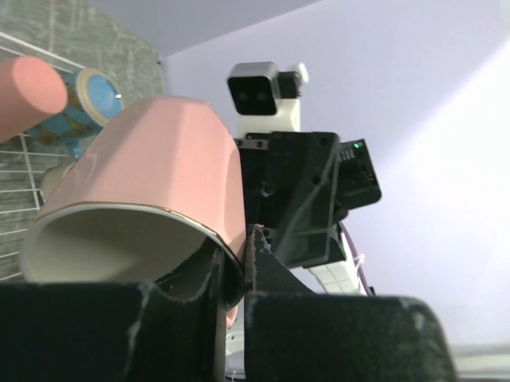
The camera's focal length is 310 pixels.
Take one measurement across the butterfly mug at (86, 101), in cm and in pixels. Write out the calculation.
Actual size: about 12.4 cm
Opposite edges: (58, 144), (105, 74)
Apparent size = sqrt((105 - 58)^2 + (144 - 74)^2) = 84 px
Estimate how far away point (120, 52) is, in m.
0.744
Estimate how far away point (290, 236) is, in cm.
21.3
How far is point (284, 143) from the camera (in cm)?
26.1
